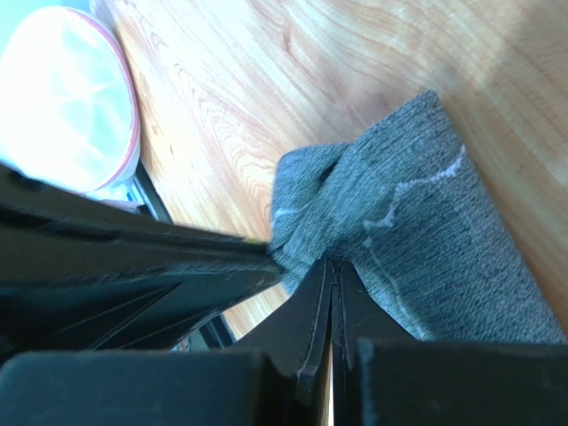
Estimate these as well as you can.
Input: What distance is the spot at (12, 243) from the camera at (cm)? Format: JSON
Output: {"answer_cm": 11.2}
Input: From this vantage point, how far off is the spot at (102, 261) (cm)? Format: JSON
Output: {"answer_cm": 12.3}
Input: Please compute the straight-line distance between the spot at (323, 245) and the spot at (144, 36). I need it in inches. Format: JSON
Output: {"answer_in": 10.9}
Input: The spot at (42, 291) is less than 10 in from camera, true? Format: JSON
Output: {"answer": true}
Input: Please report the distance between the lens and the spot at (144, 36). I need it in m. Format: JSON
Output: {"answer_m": 0.346}
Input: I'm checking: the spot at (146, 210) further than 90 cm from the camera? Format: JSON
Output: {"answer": false}
